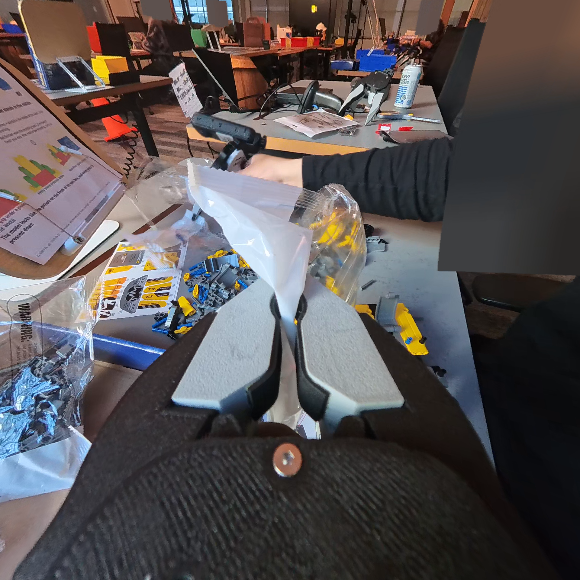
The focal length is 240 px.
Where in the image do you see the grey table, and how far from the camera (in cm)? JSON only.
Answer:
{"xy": [414, 282], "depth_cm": 39.6}

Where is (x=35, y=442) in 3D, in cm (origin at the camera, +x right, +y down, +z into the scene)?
(-21.1, 12.6, 20.1)

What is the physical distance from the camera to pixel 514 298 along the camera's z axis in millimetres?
419

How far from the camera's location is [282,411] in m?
0.13

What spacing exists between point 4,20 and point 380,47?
667.6 centimetres

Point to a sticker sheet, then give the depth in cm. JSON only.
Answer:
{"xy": [138, 288], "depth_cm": 37.8}

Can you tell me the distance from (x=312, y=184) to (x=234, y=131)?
171 mm

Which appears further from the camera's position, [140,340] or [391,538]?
[140,340]

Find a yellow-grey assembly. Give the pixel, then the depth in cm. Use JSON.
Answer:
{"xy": [404, 323], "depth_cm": 29.5}

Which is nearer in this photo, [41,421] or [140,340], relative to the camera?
[41,421]

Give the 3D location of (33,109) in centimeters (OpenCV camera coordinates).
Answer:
(-40.2, -28.3, 38.1)

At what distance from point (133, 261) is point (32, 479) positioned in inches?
12.25

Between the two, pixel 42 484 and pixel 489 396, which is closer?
pixel 42 484

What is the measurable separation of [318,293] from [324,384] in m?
0.04

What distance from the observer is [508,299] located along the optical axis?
1.378 ft

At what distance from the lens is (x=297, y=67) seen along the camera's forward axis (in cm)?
463.2

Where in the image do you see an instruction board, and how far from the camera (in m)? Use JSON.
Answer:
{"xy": [47, 188], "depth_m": 0.345}

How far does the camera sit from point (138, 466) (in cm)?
5.2

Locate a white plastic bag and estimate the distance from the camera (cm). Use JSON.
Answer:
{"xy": [251, 226], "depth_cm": 9.7}

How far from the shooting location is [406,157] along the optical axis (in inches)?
14.16

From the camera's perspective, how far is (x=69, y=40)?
4.352 ft

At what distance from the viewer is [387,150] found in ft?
1.23
